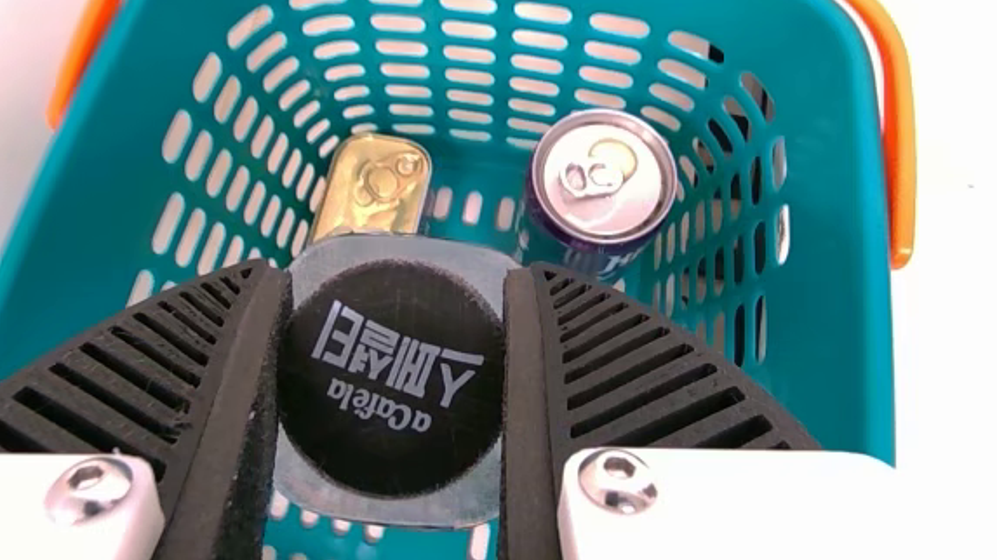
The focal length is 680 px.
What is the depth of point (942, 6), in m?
0.29
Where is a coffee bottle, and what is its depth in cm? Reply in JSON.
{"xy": [392, 373], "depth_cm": 11.0}
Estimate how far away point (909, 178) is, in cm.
19.7
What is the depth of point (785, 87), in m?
0.25
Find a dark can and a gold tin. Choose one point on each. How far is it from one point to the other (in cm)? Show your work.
Dark can: pixel (604, 178), depth ≈ 25.8 cm
Gold tin: pixel (378, 181), depth ≈ 37.5 cm
Offset in the image plane ≈ 9.7 cm
Depth offset = 37.5 − 25.8 = 11.7 cm
Distance = √(offset in the image plane² + depth offset²) = √(9.7² + 11.7²) = 15.2 cm
